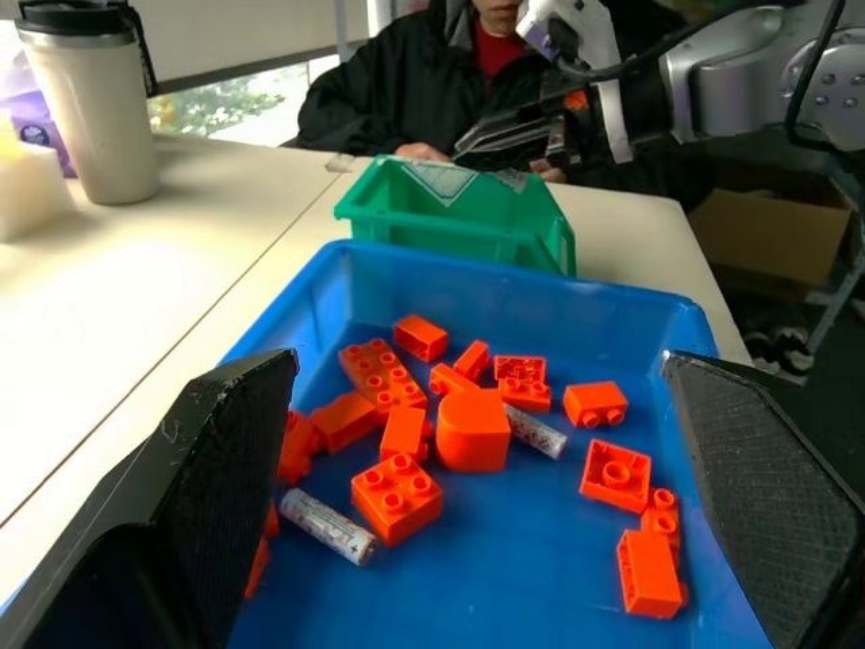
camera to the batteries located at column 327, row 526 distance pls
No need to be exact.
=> ~22 centimeters
